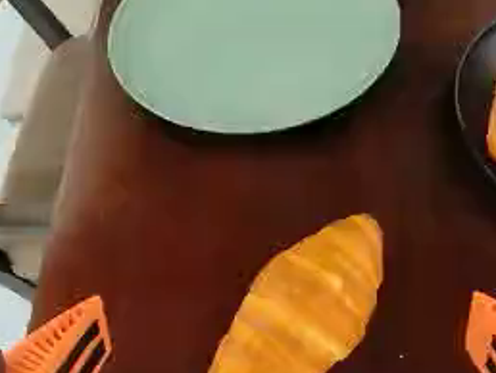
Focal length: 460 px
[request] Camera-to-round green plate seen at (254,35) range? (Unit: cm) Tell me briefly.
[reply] 41.3cm.
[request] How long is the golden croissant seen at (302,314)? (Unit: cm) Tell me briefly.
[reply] 11.6cm, roughly.
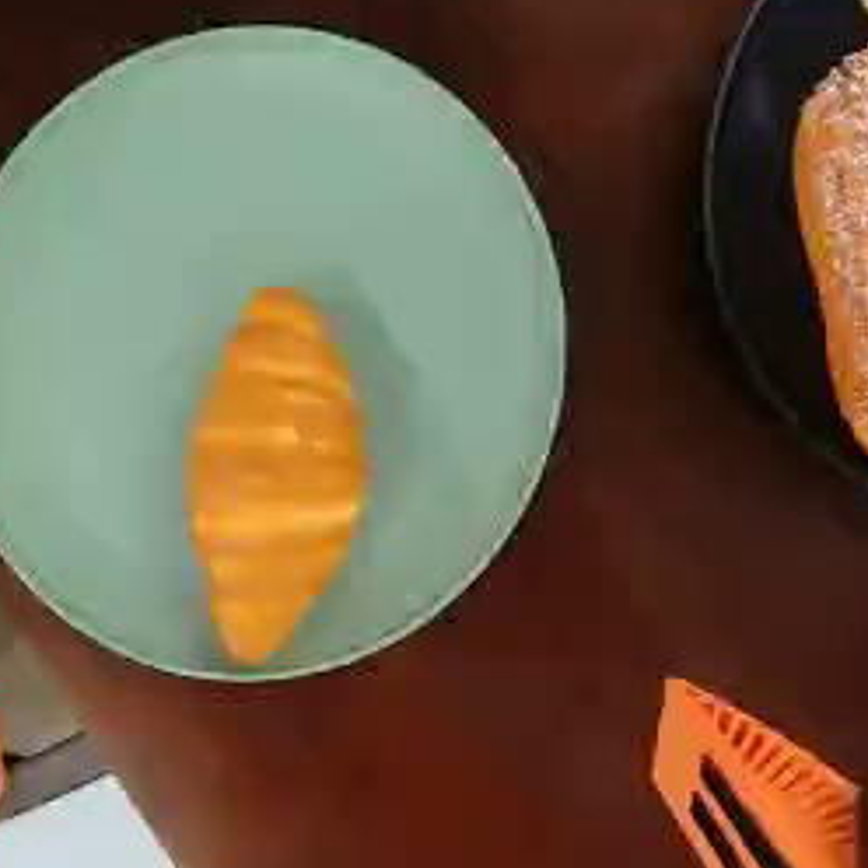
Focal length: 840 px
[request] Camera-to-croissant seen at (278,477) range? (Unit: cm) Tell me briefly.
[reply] 30.5cm.
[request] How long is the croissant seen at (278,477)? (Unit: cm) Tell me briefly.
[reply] 14.0cm, roughly.
